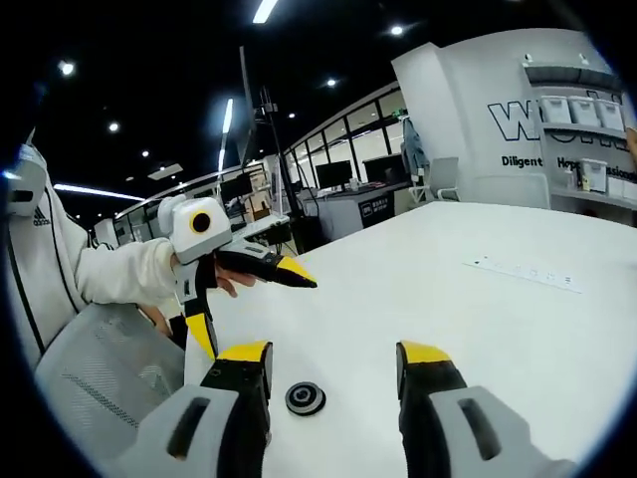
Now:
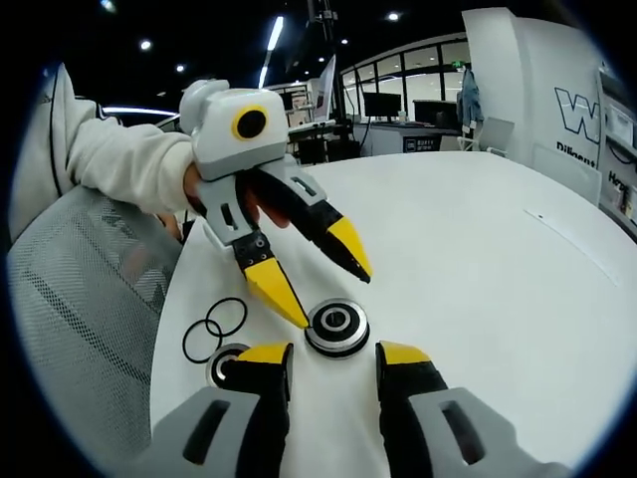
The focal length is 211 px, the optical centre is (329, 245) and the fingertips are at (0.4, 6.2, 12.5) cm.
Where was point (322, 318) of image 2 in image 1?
[294, 394]
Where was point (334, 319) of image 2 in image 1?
[301, 394]
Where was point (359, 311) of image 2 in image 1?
[315, 388]
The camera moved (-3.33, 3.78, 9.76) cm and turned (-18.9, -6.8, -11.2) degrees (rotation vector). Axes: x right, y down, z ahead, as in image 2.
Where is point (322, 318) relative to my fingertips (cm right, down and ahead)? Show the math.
Match in image 1: (294, 394)
Lens distortion: too large to triangulate
Estimated depth ≈ 13.2 cm
Right of the camera ≈ -0.4 cm
Down from the camera ≈ 4.8 cm
From the fingertips = (right, down, depth) − fingertips = (-0.4, 4.8, 13.2) − (0.4, 6.2, 12.5) = (-0.8, -1.4, 0.7) cm
Is that point where the fingertips would close? maybe
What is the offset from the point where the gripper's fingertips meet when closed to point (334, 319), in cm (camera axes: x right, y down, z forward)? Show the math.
Match in image 1: (301, 394)
Lens distortion: too large to triangulate
Estimated depth ≈ 13.2 cm
Right of the camera ≈ 0.4 cm
Down from the camera ≈ 4.8 cm
From the fingertips = (right, down, depth) − fingertips = (0.4, 4.8, 13.2) − (0.4, 6.2, 12.5) = (0.0, -1.4, 0.7) cm
Is that point where the fingertips would close? maybe
